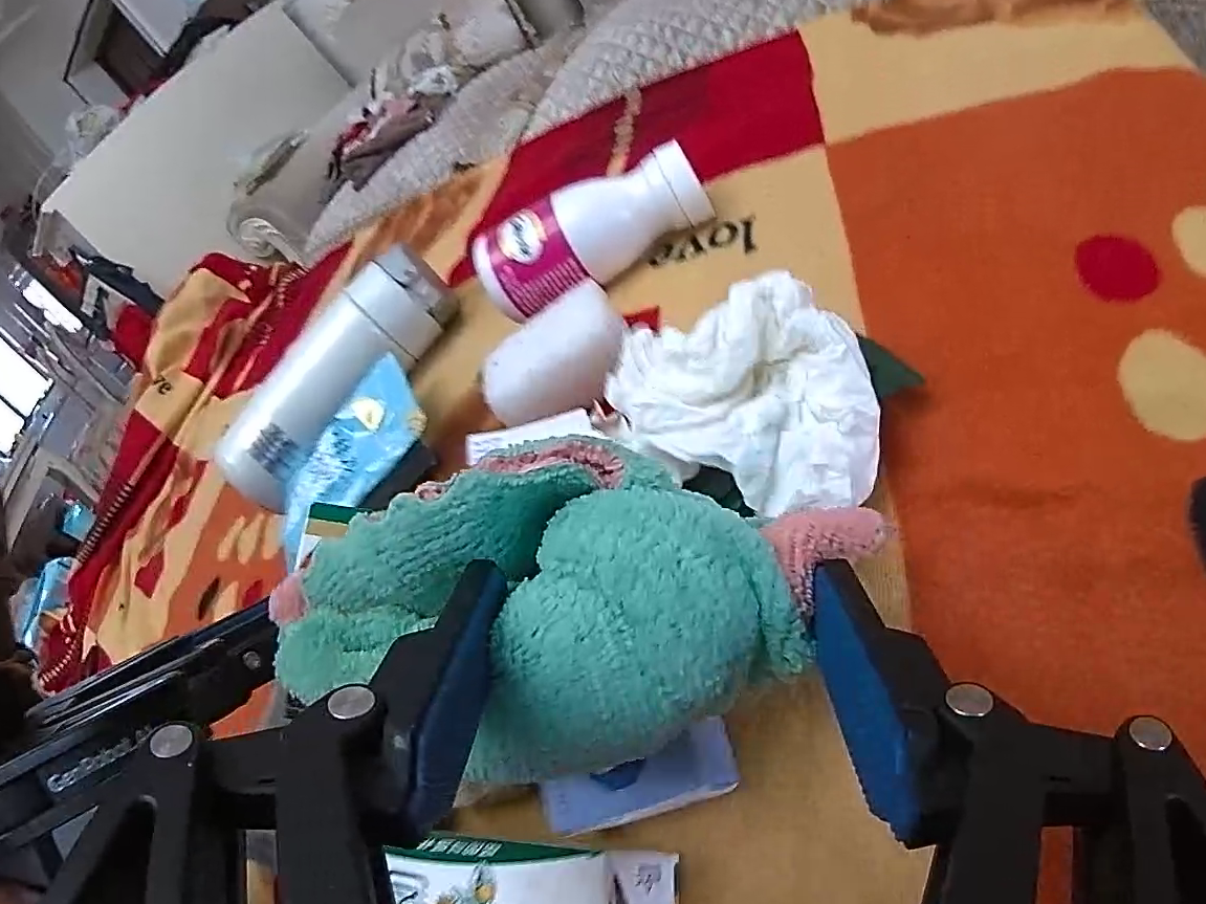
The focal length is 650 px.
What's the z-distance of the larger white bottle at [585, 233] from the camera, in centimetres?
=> About 27.7 centimetres
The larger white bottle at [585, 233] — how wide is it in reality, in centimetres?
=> About 4.8 centimetres
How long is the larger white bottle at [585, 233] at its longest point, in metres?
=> About 0.108 metres
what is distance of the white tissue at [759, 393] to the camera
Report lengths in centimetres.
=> About 16.2 centimetres
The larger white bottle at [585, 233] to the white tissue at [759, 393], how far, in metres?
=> About 0.148 metres
